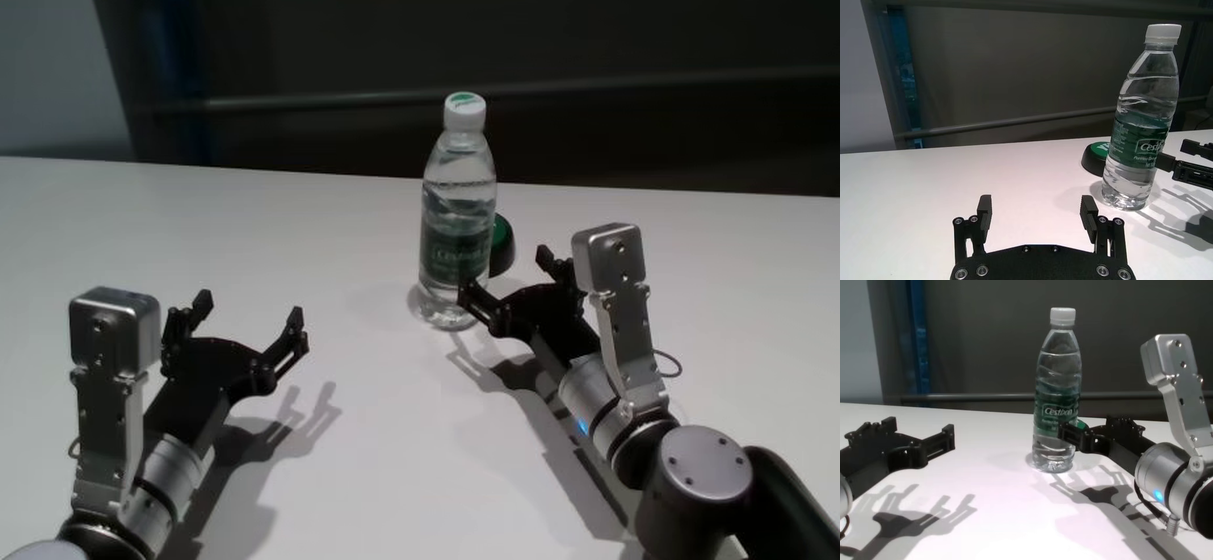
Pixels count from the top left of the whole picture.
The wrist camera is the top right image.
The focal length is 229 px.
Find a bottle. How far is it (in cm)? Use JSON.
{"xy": [1140, 122], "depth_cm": 26.9}
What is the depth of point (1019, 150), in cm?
47.7
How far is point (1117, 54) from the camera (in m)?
0.989
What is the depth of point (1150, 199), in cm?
33.8
